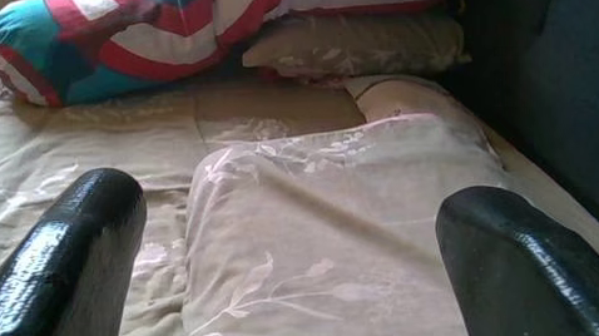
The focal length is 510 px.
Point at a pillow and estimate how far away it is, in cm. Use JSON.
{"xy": [310, 48], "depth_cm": 88.3}
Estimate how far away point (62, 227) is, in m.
0.074
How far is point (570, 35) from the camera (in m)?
0.688
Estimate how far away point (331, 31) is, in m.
0.878
